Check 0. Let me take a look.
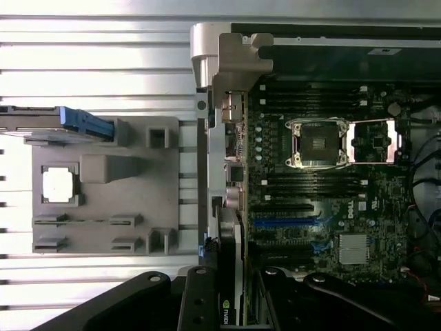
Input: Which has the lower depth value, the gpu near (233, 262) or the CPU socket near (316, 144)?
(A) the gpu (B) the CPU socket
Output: A
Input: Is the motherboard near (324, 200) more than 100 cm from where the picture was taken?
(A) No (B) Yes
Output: A
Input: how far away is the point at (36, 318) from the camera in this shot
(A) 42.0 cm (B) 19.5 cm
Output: A
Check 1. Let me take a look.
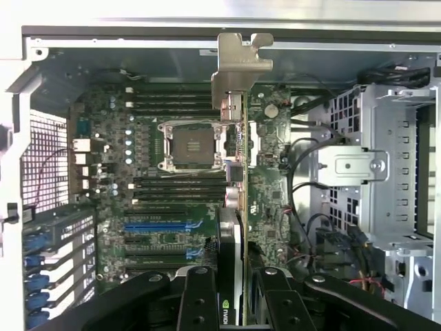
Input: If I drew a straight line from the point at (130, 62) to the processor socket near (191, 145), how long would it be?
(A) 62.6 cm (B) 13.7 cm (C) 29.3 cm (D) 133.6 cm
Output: B
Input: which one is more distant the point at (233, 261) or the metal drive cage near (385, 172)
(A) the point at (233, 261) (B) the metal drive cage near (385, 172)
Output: B
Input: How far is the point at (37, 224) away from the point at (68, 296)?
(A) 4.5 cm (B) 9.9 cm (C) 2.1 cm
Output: B
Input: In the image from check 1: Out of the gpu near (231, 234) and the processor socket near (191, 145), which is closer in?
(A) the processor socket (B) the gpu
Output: B
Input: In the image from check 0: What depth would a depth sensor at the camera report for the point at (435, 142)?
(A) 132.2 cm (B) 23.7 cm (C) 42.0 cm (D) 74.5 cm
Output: C
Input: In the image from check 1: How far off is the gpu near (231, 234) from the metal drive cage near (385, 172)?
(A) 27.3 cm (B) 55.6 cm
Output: A
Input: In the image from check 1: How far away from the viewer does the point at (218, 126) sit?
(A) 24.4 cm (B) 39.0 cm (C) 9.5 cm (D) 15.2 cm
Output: B
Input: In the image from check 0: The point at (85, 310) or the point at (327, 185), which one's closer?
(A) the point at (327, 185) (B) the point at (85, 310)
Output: B
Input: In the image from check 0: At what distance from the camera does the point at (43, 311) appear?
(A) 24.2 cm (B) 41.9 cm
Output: B
